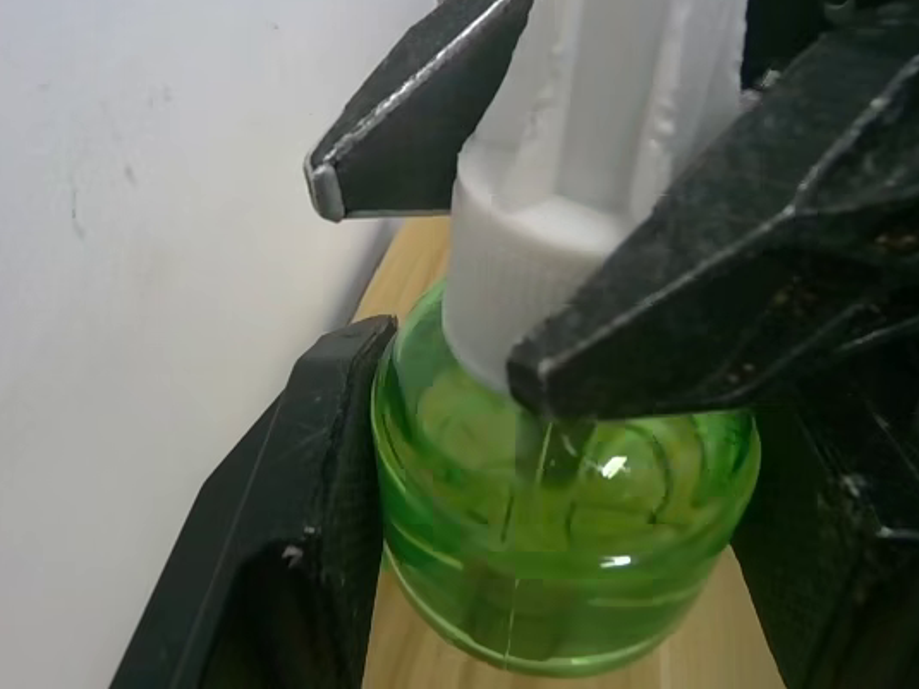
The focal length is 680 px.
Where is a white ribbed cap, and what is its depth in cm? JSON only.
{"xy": [619, 86], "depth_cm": 5.2}
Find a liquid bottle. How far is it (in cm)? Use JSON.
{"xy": [553, 547], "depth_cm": 6.4}
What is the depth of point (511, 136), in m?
0.058
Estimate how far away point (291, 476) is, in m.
0.061
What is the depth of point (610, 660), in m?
0.072
